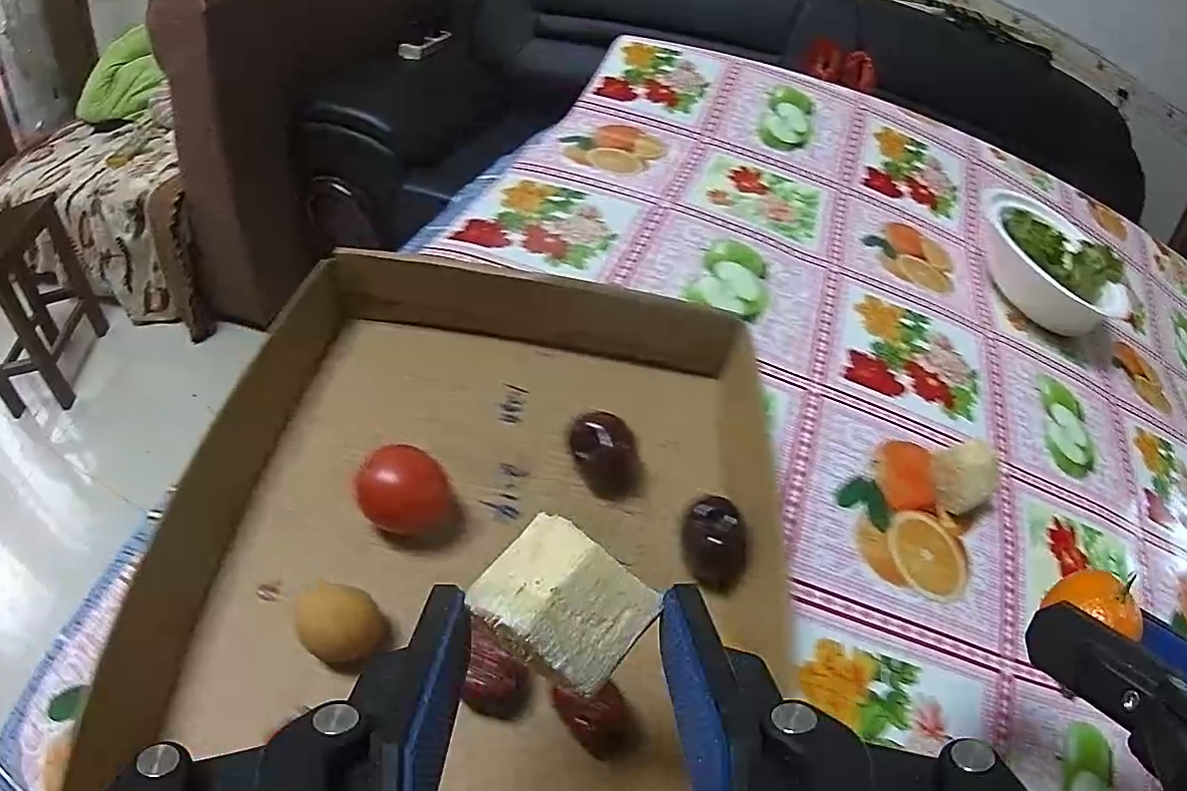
Would panning the wrist camera slightly left bring the small tan fruit at <340, 624> nearer the image centre?
yes

If the pale yellow chunk and the small tan fruit at <340, 624> were packed into a tray keeping their left-to-right order from the photo, which end would the pale yellow chunk go in, left or right?
right

